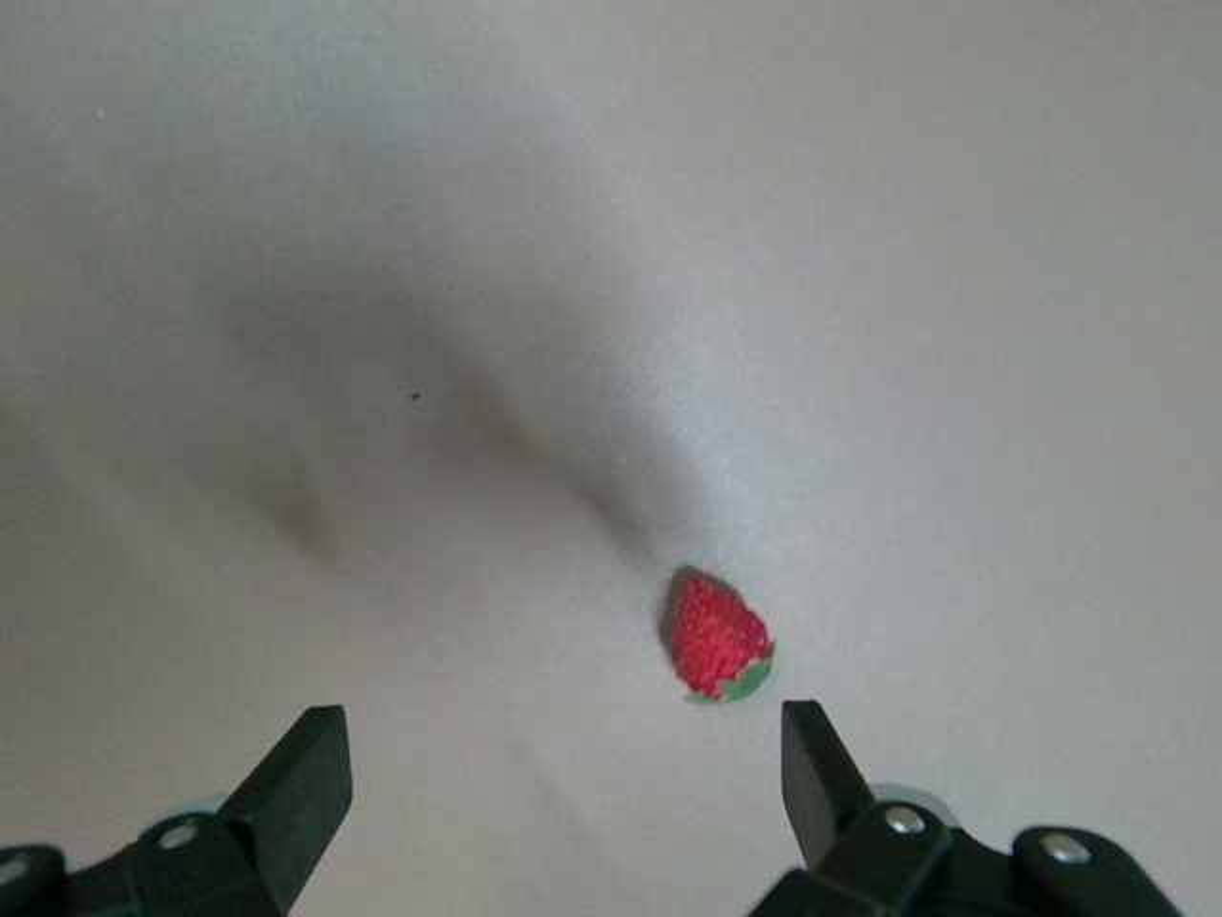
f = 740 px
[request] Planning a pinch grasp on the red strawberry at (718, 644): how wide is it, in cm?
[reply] 3.0 centimeters
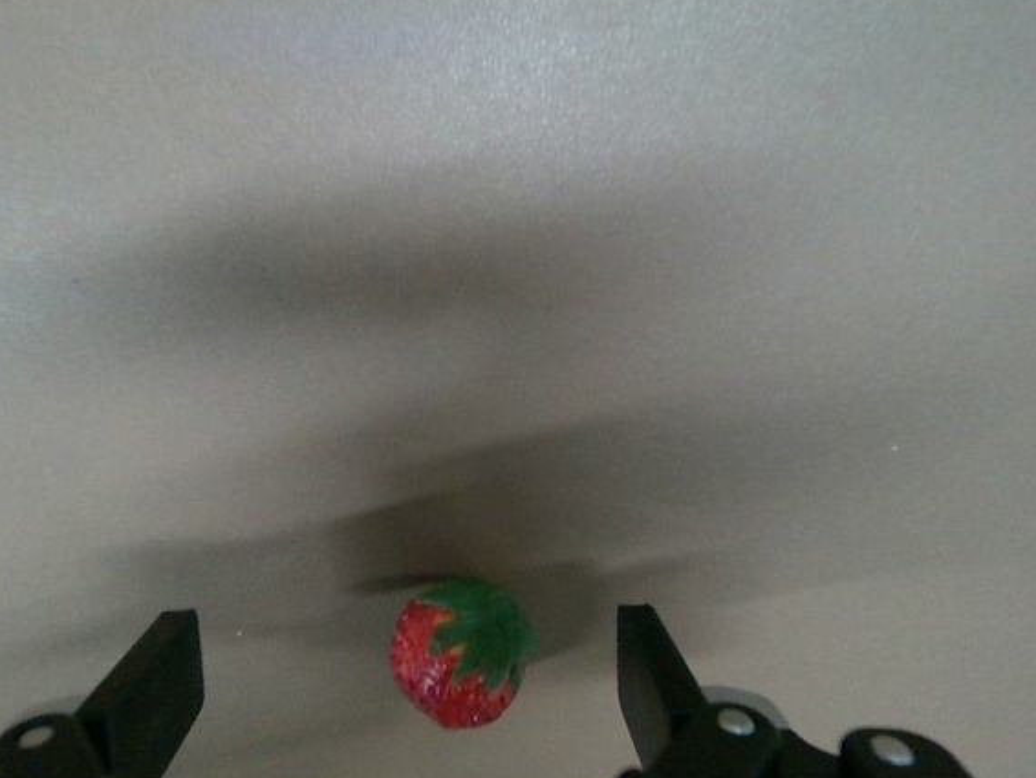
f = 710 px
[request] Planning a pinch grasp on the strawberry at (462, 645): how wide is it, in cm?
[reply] 3.2 centimeters
